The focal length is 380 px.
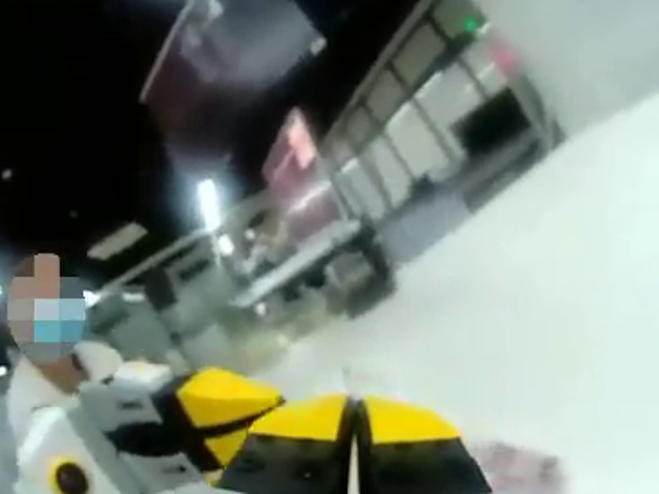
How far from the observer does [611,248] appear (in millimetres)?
289

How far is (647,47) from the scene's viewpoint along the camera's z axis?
6.027 ft

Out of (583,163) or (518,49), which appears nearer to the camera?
(583,163)

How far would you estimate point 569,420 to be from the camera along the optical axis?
161 millimetres

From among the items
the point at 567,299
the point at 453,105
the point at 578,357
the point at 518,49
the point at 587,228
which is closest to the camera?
the point at 578,357

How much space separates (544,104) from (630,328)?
11.452 feet

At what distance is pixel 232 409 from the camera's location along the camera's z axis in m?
0.13

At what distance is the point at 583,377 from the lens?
7.21 inches

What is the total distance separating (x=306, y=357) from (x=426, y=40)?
4.21 metres

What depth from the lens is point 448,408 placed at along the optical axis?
254 millimetres

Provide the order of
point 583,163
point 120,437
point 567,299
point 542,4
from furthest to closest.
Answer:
point 542,4 > point 583,163 > point 567,299 > point 120,437

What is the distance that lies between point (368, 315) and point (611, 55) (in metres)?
3.08

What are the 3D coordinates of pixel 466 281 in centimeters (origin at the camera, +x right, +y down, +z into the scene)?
(18.6, 4.9, 49.8)

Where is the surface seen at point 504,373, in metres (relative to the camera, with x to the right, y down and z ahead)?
(0.126, 0.095, 0.248)

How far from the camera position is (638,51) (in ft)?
6.30

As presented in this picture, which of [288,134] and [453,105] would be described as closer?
[288,134]

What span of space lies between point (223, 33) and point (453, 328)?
707 mm

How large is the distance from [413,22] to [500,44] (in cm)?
127.1

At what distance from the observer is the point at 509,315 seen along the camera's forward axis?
0.33 m

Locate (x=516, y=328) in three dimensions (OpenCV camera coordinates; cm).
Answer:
(16.0, 7.3, 29.6)

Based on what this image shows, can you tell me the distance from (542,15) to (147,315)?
16.102 ft

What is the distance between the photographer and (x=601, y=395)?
0.16 metres

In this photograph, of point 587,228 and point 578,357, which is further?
point 587,228
